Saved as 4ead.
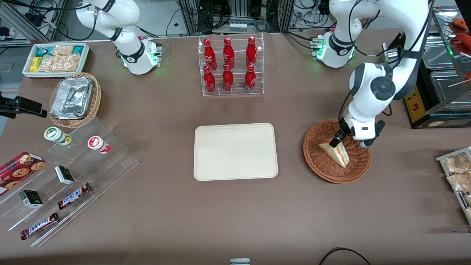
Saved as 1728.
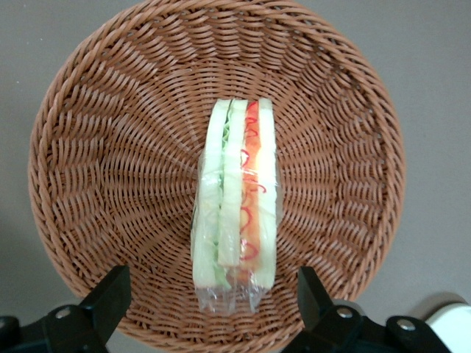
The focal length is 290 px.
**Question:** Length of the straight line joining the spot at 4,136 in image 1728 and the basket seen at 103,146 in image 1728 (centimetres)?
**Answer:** 9.6 centimeters

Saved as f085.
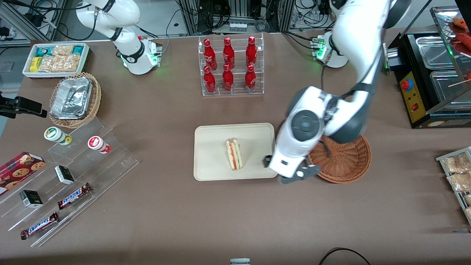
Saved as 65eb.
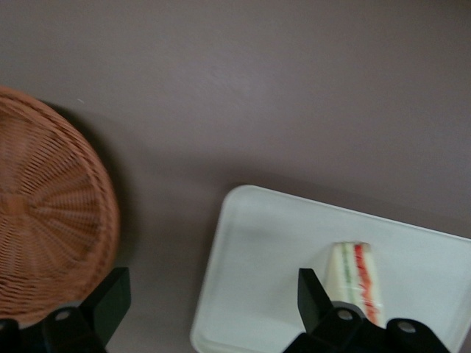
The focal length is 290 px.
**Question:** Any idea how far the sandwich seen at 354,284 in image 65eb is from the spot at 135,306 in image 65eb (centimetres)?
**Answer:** 30.3 centimeters

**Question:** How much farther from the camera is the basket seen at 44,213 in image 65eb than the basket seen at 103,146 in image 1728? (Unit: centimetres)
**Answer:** 12.0 centimeters

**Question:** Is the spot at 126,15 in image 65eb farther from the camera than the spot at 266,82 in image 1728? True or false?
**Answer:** true

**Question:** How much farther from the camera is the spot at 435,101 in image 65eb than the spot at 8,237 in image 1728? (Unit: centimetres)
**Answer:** 7.6 centimeters

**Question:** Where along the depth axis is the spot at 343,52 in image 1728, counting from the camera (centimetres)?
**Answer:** 21.0 centimeters

